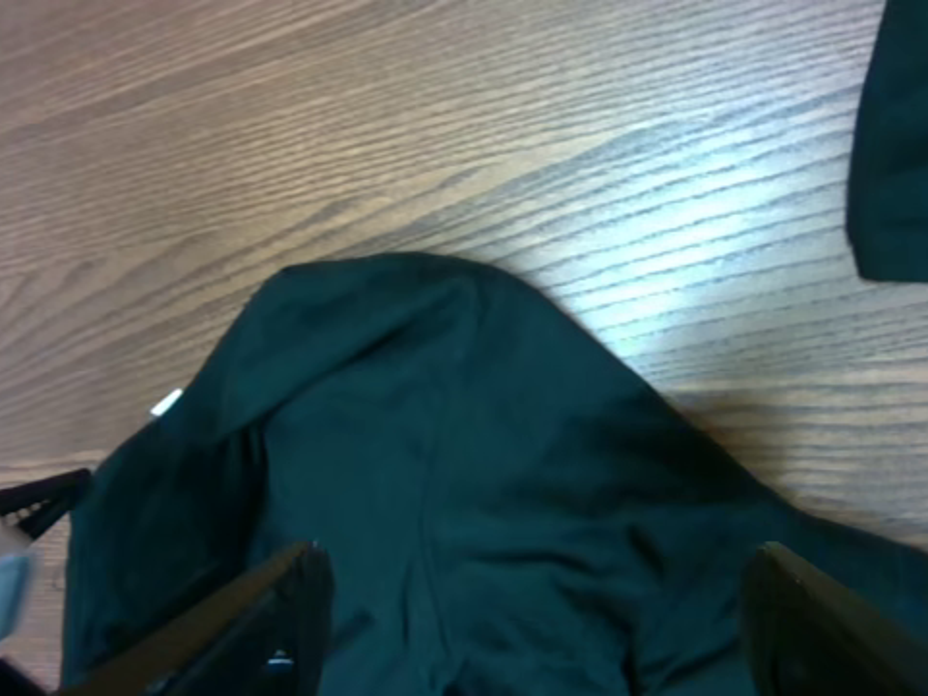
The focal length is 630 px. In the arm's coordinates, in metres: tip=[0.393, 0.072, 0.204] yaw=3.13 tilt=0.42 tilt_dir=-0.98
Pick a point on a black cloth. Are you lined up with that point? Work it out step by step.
Black cloth: at (408, 424)
Spot straight below the gripper: (644, 380)
Offset right in the picture ≈ -0.123 m
Offset up in the picture ≈ -0.028 m
Picture right, in the arm's axes = (cos(yaw), sin(yaw)) = (cos(3.13), sin(3.13)) = (-1.000, 0.012)
Picture up, in the arm's axes = (-sin(yaw), cos(yaw)) = (-0.012, -1.000)
Move = offset right * picture right + offset up * picture up = -0.123 * (-1.000, 0.012) + (-0.028) * (-0.012, -1.000) = (0.123, 0.027) m
Goal = tip + move = (0.393, 0.072) + (0.123, 0.027) = (0.516, 0.099) m
Length of the move = sqrt(0.123^2 + 0.027^2) = 0.126 m
Lined up (within 0.02 m)? 0.126 >= 0.02, so no
